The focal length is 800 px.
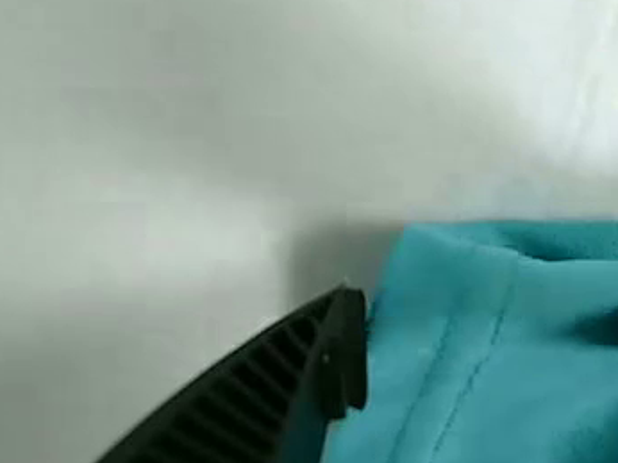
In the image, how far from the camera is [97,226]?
156mm

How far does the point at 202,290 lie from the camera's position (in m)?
0.156

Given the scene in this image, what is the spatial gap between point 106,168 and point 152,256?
18 mm

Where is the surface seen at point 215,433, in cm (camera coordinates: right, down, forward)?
(-1.1, 2.4, 10.0)

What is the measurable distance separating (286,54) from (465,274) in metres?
0.049

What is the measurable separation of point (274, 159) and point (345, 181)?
0.013m

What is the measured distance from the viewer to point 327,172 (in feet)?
0.480

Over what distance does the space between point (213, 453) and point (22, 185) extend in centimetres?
7.9

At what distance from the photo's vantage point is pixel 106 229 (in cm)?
15.6

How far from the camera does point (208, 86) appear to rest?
0.477 feet

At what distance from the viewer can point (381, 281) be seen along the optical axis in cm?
13.8

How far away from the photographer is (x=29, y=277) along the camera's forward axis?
16.1 cm

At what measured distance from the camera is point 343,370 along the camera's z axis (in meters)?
0.123

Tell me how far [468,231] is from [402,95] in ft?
0.089

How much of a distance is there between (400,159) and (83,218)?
0.197 ft

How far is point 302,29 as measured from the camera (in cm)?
14.0

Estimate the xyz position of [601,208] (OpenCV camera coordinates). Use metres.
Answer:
(0.052, -0.004, 0.140)

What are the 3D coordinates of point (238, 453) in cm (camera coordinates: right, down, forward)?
(-0.8, 2.6, 9.8)
